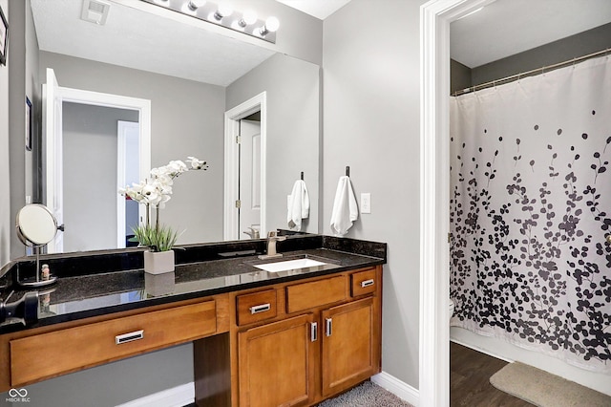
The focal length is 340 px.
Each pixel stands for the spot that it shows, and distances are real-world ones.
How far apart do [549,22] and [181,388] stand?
3373 millimetres

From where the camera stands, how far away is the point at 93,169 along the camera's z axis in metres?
1.66

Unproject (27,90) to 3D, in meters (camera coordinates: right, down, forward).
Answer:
(-1.18, -0.48, 1.46)

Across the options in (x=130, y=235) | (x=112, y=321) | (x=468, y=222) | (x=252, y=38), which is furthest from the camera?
(x=468, y=222)

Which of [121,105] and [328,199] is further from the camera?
[328,199]

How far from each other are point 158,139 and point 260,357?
124 cm

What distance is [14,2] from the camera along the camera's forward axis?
1.46 m

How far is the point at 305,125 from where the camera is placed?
2.46m

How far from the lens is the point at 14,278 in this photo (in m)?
1.37

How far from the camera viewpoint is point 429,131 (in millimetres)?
1827

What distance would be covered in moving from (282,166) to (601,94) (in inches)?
80.0

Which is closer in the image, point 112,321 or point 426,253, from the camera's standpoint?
point 112,321

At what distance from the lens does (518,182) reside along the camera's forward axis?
97.7 inches

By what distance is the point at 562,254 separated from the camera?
88.7 inches

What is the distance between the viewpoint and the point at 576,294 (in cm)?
219

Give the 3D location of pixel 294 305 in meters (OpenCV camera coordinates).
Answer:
(-0.05, 0.49, 1.67)

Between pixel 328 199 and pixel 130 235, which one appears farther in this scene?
pixel 328 199

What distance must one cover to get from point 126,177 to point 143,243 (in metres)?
0.35

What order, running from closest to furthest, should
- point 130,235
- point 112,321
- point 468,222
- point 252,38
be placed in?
point 112,321 → point 130,235 → point 252,38 → point 468,222

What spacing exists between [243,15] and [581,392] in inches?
121

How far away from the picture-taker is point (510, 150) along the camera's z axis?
2529 mm

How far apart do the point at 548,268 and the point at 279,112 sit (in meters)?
2.12

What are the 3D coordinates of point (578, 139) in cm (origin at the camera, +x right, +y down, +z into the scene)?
(173, -40, 219)
